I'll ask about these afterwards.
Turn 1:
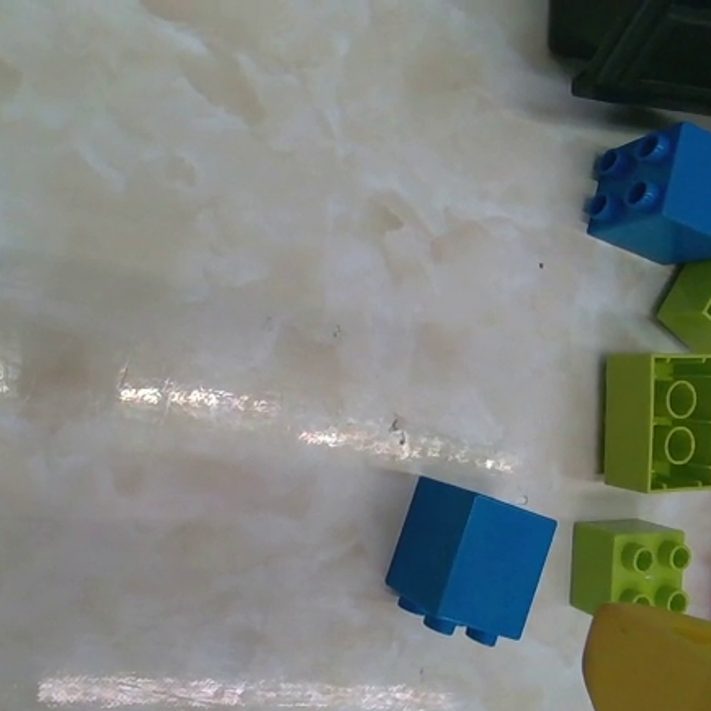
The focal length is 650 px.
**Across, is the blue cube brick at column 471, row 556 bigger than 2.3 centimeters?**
Yes

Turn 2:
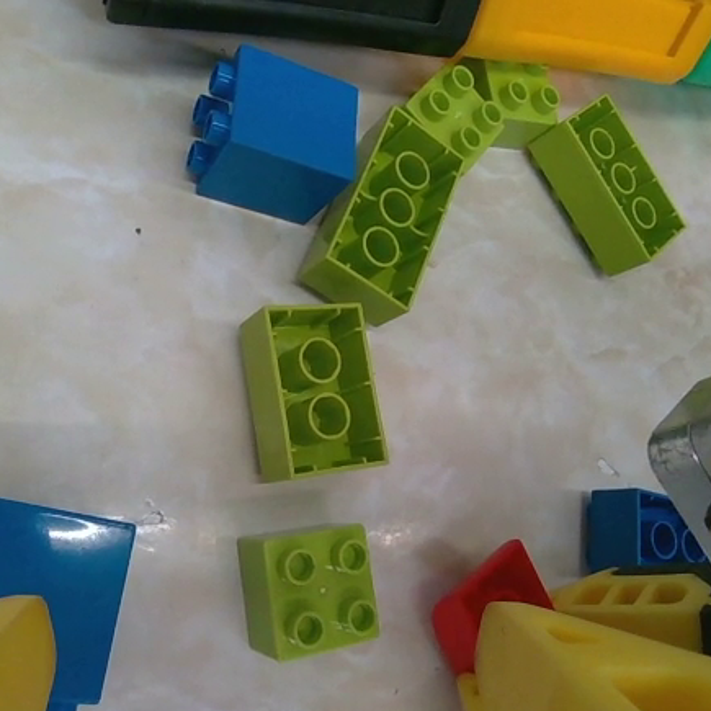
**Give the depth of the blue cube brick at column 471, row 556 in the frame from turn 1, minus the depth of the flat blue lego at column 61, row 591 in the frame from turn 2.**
5.2 centimeters

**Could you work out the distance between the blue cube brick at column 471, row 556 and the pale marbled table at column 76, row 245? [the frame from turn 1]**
14.6 centimeters

